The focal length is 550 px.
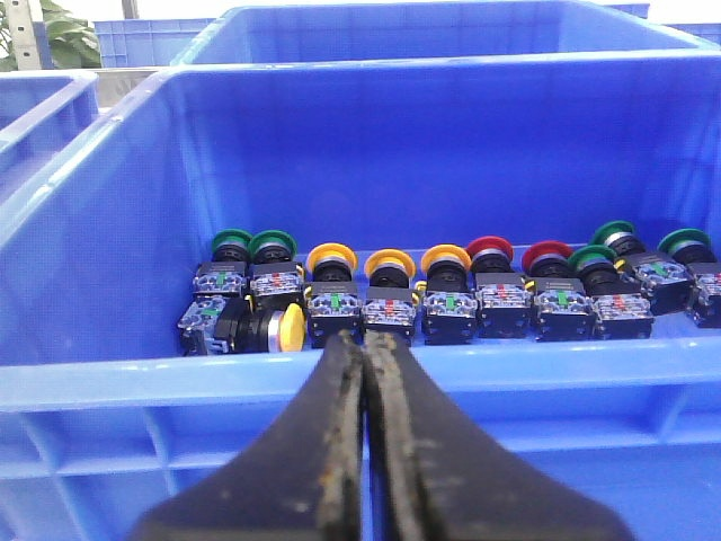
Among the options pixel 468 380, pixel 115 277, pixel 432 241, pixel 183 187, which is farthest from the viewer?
pixel 432 241

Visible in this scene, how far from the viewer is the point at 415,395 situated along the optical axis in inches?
3.53

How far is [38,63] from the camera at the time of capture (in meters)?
1.172

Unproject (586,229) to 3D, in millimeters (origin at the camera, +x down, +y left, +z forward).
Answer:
(-14, -193, 475)

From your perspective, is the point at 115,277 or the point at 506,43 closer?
the point at 115,277

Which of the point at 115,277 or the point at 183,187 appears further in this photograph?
the point at 183,187

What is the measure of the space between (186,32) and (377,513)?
4.384 feet

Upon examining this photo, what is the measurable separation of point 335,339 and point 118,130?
0.240m

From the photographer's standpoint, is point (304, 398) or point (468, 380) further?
point (468, 380)

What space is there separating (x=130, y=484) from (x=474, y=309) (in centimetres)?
25.7

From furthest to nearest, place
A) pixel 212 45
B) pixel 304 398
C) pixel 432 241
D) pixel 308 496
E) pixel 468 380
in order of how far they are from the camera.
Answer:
pixel 212 45
pixel 432 241
pixel 468 380
pixel 304 398
pixel 308 496

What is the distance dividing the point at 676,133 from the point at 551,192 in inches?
4.03

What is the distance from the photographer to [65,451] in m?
0.150

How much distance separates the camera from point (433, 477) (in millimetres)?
65

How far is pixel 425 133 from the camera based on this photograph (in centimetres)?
42.7

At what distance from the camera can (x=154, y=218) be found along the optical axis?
34.5 centimetres

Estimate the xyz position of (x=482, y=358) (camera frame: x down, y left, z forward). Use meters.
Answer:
(0.030, -0.032, 0.145)

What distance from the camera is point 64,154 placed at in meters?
0.265

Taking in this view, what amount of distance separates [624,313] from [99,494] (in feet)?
1.052

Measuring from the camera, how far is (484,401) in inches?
5.92

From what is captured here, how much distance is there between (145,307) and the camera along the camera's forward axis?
0.321m

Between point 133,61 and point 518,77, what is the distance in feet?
3.706

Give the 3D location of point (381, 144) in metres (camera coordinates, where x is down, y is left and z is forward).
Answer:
(-0.078, -0.016, 0.430)
